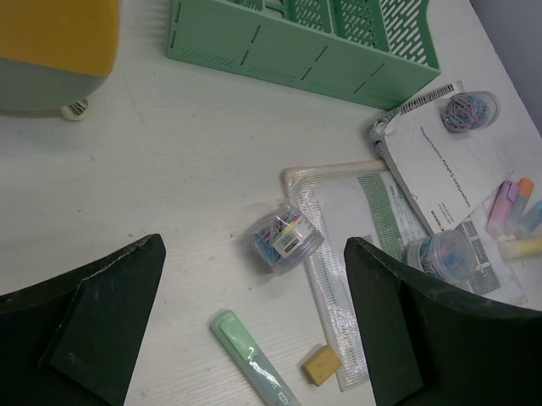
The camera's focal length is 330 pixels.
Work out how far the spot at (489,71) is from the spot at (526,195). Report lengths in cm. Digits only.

27.1

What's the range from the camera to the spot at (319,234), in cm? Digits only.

31.4

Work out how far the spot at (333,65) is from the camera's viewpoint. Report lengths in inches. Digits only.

15.5

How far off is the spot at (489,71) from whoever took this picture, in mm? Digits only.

640

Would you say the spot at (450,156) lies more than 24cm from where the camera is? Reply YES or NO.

YES

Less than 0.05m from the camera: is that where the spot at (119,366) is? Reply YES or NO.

NO

